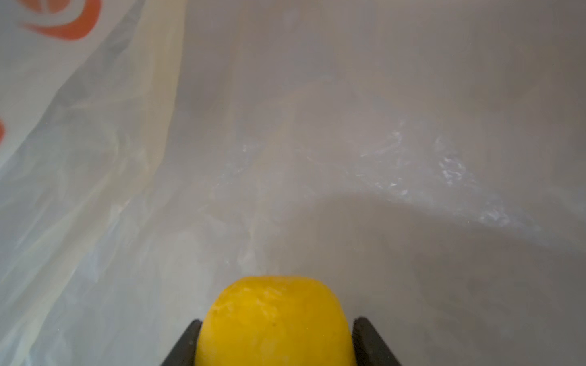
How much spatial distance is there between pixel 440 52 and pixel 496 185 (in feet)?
0.286

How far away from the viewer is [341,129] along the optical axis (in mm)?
194

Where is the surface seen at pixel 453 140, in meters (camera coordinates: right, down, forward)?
(0.093, -0.023, 0.164)

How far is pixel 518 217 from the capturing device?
0.143 metres

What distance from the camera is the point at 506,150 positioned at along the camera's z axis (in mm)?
152

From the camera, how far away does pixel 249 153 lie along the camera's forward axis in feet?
0.728

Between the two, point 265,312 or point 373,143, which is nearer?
point 265,312

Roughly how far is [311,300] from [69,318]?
308 mm

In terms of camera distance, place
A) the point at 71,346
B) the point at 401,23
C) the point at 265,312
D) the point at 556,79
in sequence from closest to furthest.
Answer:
the point at 265,312 → the point at 556,79 → the point at 401,23 → the point at 71,346

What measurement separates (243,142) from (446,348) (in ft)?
0.602

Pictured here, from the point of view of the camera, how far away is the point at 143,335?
216 millimetres

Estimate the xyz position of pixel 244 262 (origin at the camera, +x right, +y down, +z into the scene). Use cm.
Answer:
(-3.7, 5.5, 19.8)

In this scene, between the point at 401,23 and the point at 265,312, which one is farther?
the point at 401,23

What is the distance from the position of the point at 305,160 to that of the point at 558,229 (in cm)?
13.7

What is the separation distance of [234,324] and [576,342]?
5.84 inches

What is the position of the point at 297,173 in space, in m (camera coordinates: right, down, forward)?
(0.002, -0.006, 0.199)

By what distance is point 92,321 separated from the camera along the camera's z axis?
243 mm

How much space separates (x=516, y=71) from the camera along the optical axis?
0.161m

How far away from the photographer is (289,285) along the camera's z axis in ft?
0.274

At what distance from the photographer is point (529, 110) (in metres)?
0.154

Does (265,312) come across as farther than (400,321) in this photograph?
No

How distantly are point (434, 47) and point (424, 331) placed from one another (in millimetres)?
163

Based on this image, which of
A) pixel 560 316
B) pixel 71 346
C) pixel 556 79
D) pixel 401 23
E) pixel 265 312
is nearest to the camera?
pixel 265 312
